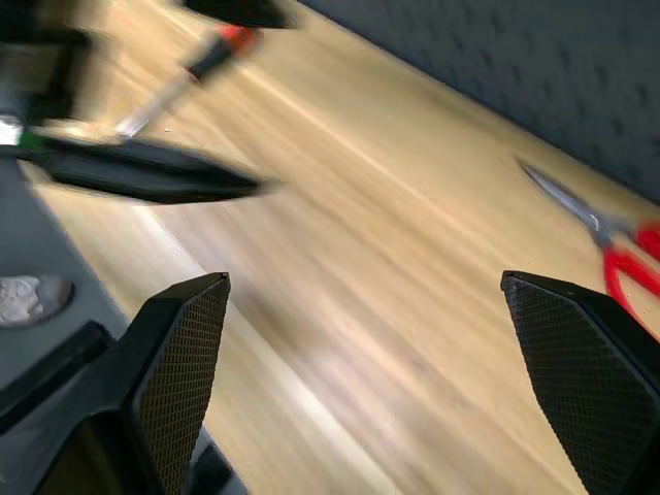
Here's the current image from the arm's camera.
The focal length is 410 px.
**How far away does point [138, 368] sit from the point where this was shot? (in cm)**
around 6.1 centimetres

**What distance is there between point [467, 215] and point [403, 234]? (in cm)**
around 4.5 centimetres

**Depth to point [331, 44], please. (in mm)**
around 362 millimetres

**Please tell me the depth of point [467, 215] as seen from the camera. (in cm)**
around 26.7 centimetres

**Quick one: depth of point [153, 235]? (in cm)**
around 26.5 centimetres

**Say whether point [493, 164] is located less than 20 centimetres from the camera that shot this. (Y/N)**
N

